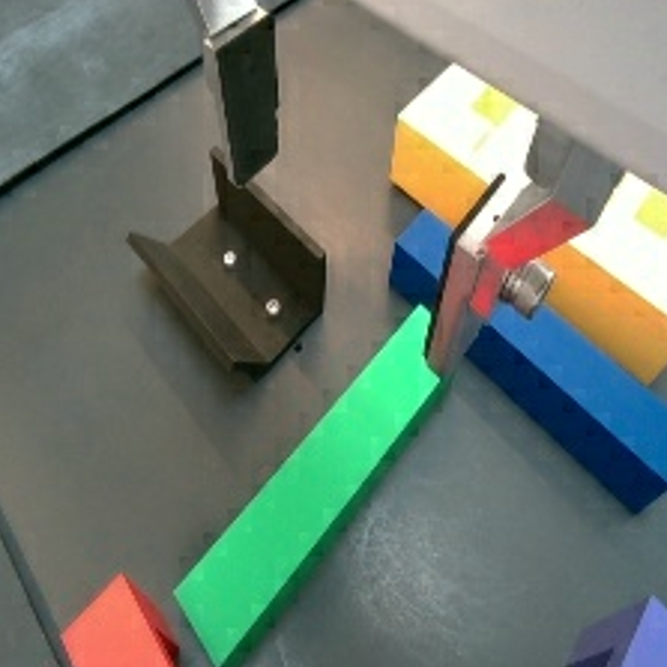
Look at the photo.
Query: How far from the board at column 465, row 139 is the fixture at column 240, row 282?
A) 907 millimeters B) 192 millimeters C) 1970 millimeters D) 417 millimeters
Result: B
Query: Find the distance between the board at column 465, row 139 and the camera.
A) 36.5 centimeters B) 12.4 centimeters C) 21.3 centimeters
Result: A
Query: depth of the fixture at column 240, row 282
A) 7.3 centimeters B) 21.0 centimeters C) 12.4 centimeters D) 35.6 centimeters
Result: D
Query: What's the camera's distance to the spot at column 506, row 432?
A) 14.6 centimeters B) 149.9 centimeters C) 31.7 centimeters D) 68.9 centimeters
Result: C
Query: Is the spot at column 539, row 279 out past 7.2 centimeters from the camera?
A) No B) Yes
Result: B
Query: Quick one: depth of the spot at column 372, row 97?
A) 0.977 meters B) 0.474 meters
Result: B
